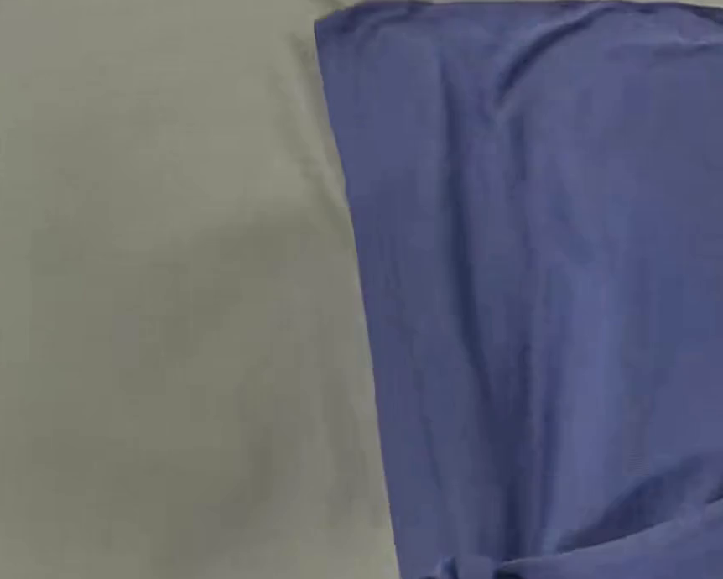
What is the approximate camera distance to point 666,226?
0.694 ft

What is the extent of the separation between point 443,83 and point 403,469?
0.716 ft

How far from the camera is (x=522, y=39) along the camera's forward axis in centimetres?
28.7

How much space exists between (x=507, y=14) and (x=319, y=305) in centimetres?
25.1

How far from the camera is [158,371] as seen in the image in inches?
8.56

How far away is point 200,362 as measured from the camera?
216mm

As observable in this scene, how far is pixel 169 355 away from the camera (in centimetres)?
22.0

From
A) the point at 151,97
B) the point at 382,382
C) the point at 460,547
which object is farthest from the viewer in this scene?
the point at 151,97

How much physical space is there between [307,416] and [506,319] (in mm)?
95

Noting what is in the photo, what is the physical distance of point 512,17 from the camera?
300 millimetres

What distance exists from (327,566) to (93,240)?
22.1cm

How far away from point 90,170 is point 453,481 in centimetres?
29.2

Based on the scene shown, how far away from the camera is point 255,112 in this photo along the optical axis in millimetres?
282

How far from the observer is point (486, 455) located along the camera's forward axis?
0.18 meters

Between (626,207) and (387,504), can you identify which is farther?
(626,207)

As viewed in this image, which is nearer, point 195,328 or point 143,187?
point 195,328

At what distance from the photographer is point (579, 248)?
211 millimetres

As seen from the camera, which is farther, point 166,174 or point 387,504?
point 166,174

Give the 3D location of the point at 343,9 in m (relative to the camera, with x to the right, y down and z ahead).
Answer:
(-0.022, -0.207, 0.321)

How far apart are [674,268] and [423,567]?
0.604ft

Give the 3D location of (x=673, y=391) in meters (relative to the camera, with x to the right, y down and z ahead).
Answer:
(0.139, 0.043, 0.180)

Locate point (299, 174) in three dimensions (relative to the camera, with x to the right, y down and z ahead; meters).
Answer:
(-0.034, -0.061, 0.254)

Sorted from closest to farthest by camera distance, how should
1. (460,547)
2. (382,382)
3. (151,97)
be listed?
(460,547), (382,382), (151,97)
